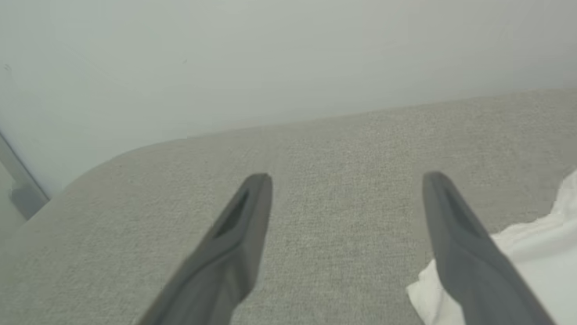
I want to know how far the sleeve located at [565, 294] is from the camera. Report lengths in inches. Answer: 6.4 inches
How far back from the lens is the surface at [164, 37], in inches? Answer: 23.1 inches
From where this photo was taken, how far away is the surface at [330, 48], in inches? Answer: 21.0 inches
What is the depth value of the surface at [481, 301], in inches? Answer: 2.6 inches
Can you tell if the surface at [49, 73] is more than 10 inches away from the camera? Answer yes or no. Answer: Yes
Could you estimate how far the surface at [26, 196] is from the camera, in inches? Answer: 31.7 inches
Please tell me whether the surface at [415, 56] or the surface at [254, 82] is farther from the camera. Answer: The surface at [254, 82]
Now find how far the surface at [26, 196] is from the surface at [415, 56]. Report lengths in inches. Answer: 29.7 inches
